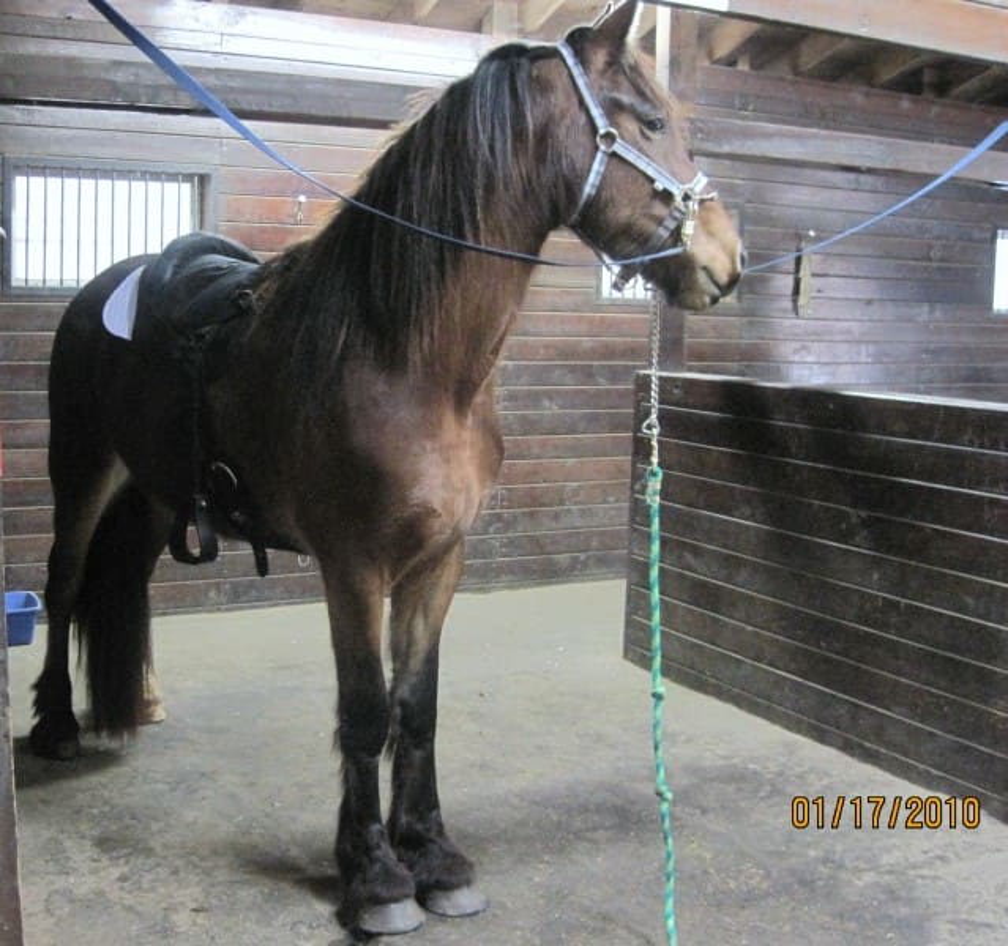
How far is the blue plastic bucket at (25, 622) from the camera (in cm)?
303.6
